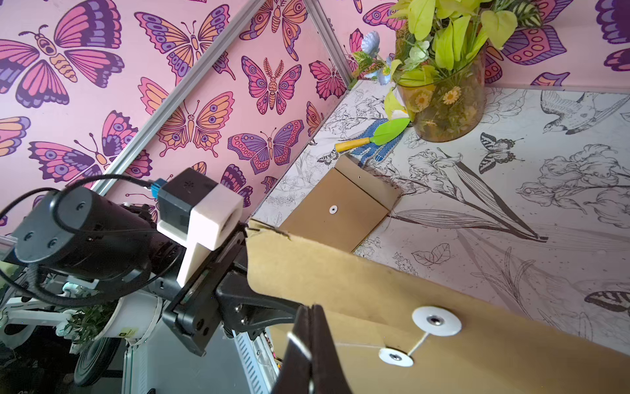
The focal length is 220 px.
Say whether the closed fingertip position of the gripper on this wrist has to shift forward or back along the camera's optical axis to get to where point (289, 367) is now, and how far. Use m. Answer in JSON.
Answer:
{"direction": "back", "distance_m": 0.031}

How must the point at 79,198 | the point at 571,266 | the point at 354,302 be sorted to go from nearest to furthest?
the point at 354,302
the point at 79,198
the point at 571,266

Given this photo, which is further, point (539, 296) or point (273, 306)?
point (539, 296)

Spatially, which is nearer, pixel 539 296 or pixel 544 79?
pixel 539 296

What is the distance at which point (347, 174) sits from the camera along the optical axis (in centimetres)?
63.0

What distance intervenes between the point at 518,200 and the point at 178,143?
0.82 metres

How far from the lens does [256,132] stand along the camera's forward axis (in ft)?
2.58

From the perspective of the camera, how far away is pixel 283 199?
756mm

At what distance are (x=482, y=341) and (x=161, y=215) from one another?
205mm

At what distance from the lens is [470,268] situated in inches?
14.68

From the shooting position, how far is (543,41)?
41.2 cm

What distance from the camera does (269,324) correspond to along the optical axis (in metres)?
0.20

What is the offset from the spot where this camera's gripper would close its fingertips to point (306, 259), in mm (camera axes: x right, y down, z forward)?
(-2, -15, 33)

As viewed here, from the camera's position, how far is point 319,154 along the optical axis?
759 mm

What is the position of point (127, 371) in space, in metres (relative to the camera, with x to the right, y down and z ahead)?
(-0.634, 0.582, 0.772)

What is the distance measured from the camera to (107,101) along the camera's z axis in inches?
21.80

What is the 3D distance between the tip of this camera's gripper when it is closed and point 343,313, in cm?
5.8

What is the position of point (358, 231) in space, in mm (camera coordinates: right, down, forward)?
(116, 85, 522)

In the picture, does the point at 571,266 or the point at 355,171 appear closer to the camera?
the point at 571,266

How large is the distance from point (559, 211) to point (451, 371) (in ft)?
1.20

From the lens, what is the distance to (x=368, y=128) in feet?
2.20

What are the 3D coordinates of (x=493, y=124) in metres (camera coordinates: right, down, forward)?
(0.389, -0.136, 0.467)

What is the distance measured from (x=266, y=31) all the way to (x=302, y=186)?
0.46m

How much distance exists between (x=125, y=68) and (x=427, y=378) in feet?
2.59

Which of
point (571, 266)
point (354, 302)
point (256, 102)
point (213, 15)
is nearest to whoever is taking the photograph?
point (354, 302)

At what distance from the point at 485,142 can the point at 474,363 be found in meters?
0.46

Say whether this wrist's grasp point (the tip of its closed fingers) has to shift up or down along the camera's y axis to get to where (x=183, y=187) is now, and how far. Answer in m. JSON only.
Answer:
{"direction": "up", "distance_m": 0.054}
